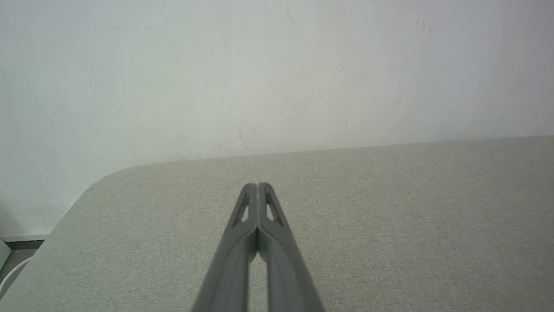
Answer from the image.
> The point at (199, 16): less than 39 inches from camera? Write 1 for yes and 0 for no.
1
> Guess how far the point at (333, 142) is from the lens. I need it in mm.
674 millimeters
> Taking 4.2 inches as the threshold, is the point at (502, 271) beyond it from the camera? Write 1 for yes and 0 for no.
1
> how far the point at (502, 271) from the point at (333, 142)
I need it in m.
0.472 meters
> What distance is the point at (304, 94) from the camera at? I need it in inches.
23.8 inches
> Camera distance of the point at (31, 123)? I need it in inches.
23.4 inches
